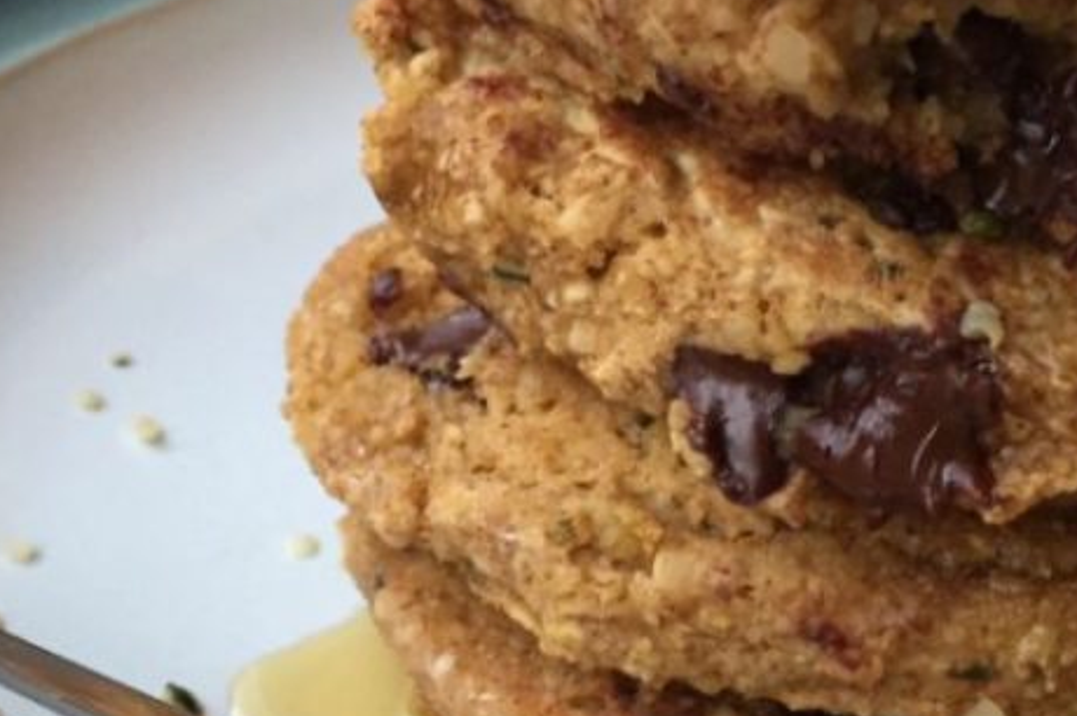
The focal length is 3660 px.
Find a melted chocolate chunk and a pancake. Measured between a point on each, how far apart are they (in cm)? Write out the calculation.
Melted chocolate chunk: at (851, 422), depth ≈ 26.2 cm
Pancake: at (808, 565), depth ≈ 27.3 cm
Offset in the image plane ≈ 1.1 cm
Depth offset = 27.3 - 26.2 = 1.1 cm
Straight-line distance = √(offset in the image plane² + depth offset²) = √(1.1² + 1.1²) = 1.6 cm
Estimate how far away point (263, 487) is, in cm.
34.6
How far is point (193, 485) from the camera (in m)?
0.34
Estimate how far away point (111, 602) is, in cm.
32.9
